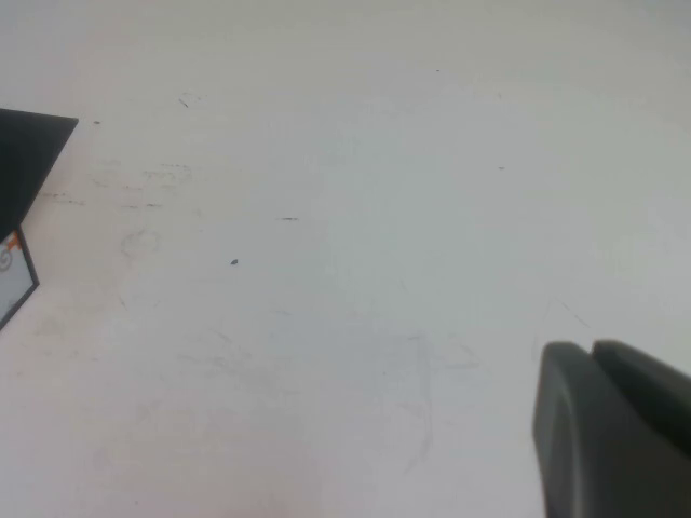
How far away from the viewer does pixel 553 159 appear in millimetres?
445

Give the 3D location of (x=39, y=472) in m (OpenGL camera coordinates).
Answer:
(-0.111, -0.077, -0.245)

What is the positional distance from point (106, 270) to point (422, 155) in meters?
0.218

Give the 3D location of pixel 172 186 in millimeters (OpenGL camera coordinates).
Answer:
(-98, 48, -390)

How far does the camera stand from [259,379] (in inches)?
11.18

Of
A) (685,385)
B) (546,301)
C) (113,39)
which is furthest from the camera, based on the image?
(113,39)

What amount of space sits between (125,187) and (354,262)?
147mm

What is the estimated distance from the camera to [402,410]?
0.276m

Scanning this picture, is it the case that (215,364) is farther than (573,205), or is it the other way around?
(573,205)

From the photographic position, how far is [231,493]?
243mm

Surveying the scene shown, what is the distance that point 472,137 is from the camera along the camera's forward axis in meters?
0.460

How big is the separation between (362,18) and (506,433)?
0.462 meters

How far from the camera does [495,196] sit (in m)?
0.405

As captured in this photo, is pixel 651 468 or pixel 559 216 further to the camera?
pixel 559 216

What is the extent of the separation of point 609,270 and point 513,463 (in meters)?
0.147

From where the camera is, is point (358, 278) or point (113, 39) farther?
point (113, 39)

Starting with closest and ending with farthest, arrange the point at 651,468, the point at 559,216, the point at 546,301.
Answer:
the point at 651,468, the point at 546,301, the point at 559,216

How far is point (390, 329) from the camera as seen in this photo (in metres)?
0.312

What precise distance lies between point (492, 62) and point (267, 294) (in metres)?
0.348

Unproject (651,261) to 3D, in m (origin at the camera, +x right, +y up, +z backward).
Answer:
(0.176, 0.003, -0.366)

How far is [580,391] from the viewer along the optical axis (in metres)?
0.096

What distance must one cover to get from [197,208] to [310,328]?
0.114m

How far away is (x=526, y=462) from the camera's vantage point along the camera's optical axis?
10.29 inches
